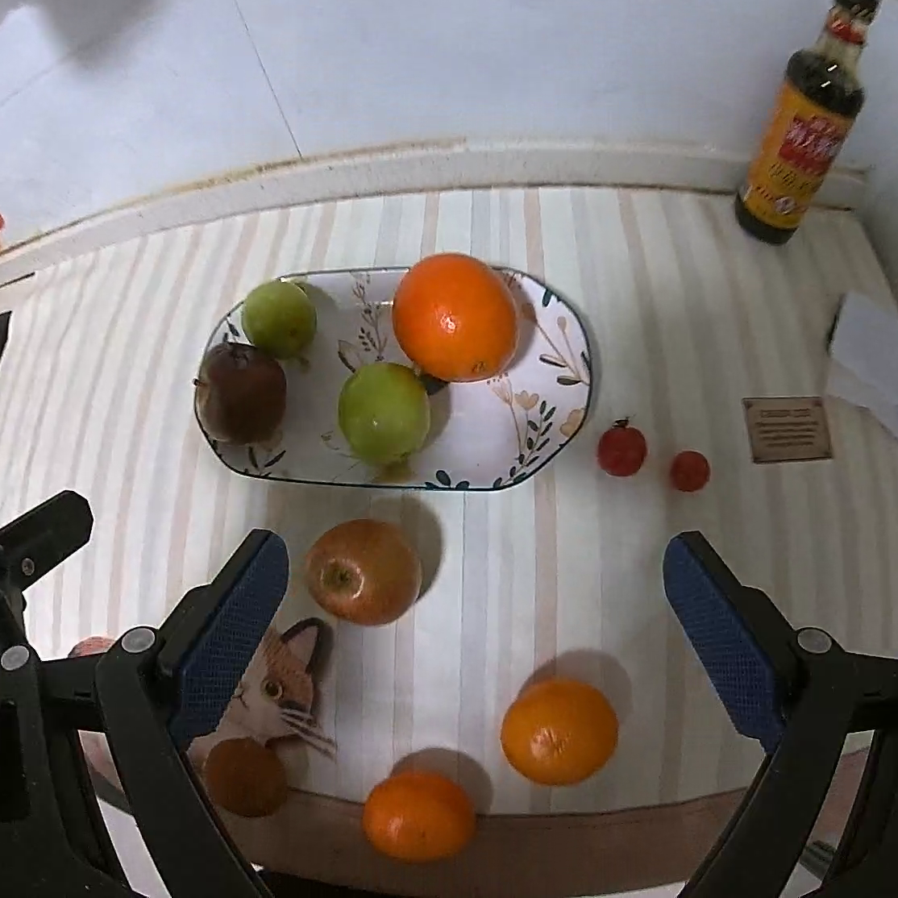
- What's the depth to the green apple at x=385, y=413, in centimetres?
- 27.2 cm
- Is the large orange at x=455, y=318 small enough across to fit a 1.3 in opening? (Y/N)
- N
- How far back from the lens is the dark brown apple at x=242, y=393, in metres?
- 0.279 m
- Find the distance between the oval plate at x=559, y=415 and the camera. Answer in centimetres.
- 30.3 cm
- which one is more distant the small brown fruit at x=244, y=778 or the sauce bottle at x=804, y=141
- The sauce bottle
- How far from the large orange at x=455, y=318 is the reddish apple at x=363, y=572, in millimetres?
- 144 mm
